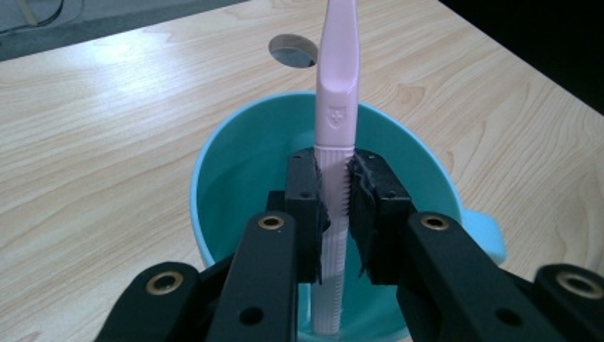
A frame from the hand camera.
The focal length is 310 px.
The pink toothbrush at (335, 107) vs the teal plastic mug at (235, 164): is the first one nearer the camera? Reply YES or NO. YES
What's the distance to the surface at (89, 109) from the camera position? The depth is 21.4 centimeters.
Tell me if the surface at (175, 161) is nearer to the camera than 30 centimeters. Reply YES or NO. YES
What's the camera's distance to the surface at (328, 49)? 9.1 centimeters, roughly.
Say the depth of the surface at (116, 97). Estimated at 22.5 centimeters.
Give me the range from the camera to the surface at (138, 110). The depth is 22.3 centimeters.
